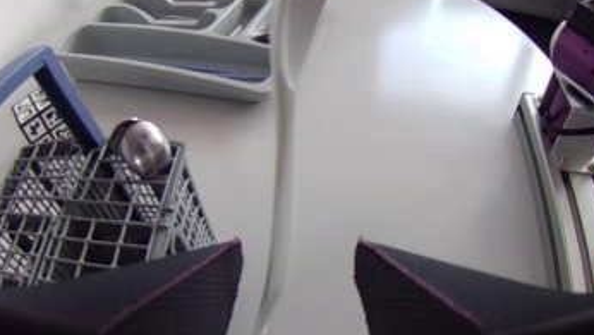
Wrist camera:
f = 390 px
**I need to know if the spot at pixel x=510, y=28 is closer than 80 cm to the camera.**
Yes

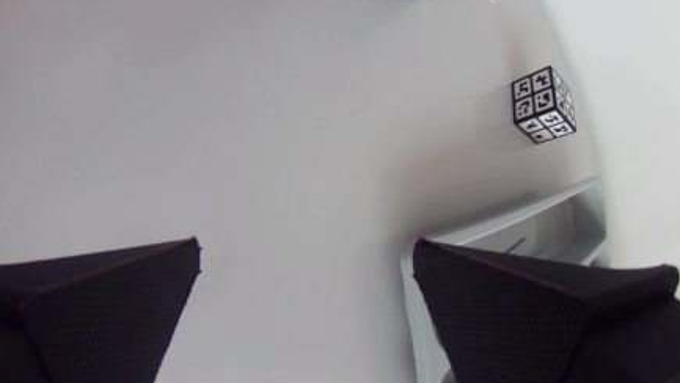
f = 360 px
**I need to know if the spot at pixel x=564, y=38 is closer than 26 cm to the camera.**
No

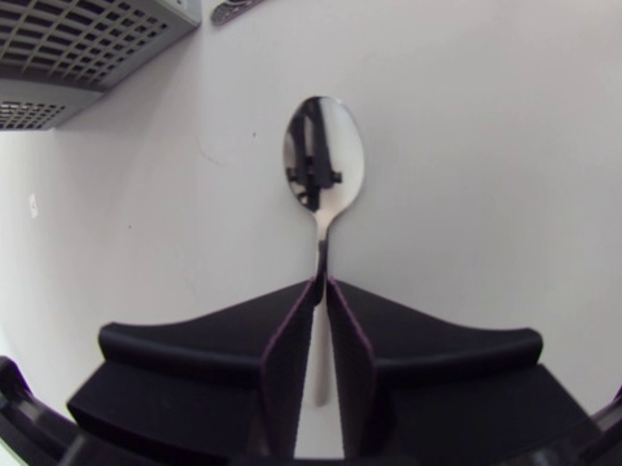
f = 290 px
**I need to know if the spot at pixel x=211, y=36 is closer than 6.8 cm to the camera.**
No

